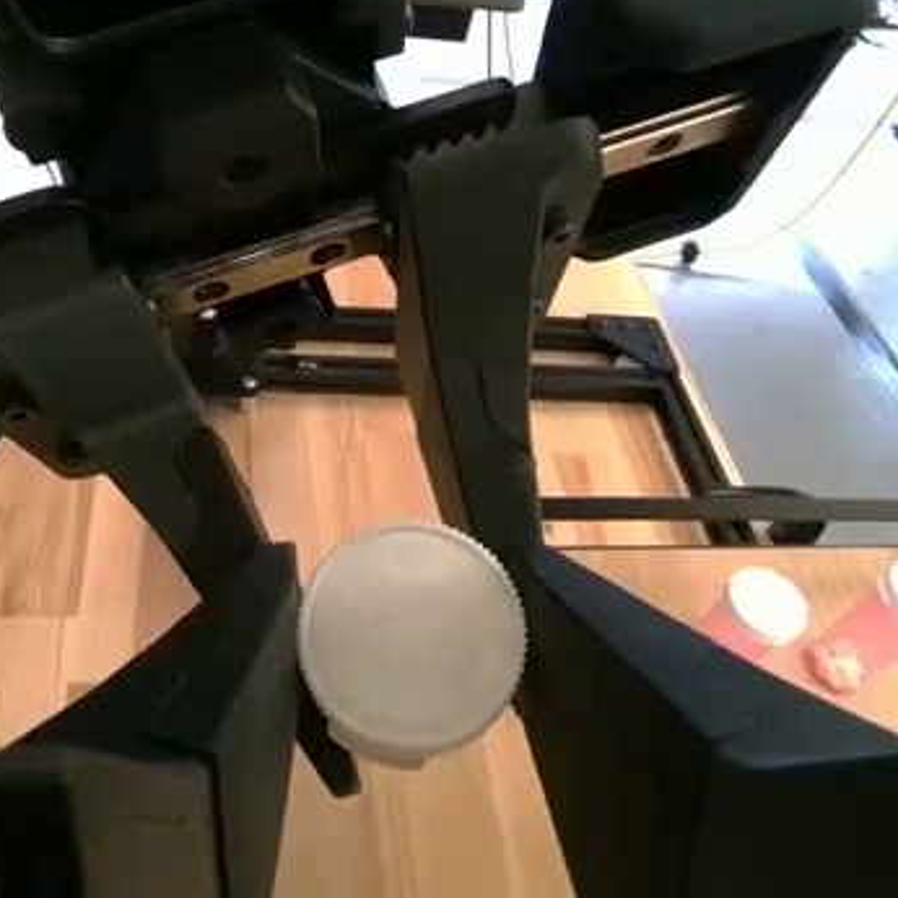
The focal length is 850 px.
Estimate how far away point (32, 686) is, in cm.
43.9
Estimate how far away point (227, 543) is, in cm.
13.3
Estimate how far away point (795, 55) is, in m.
0.13
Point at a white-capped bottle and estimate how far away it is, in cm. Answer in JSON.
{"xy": [413, 639], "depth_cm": 9.4}
